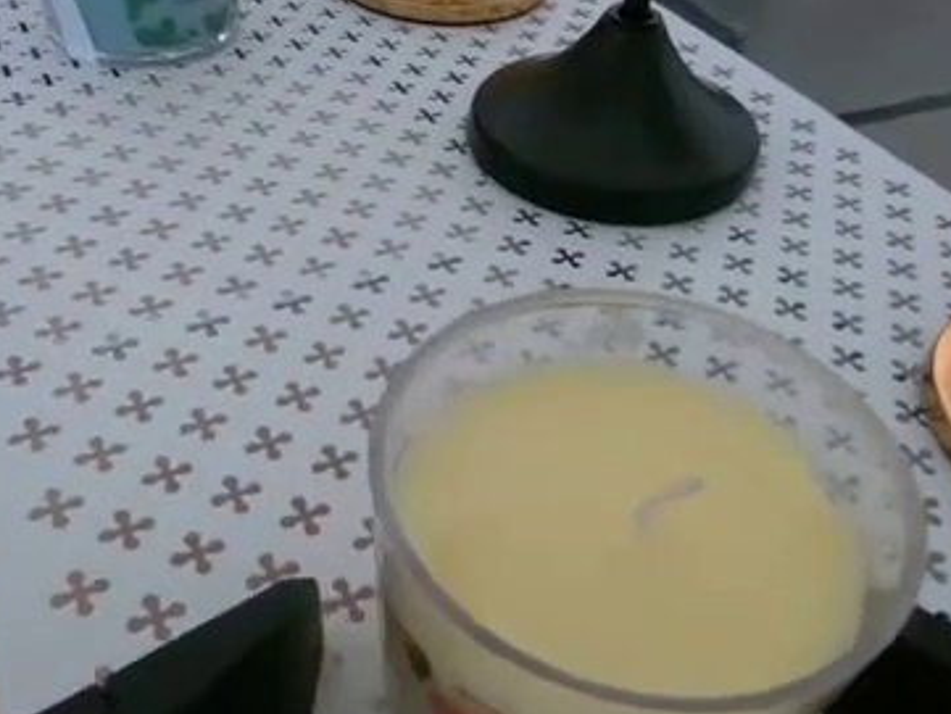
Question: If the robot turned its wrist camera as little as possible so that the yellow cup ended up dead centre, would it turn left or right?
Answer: right

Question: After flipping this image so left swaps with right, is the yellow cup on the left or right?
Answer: left

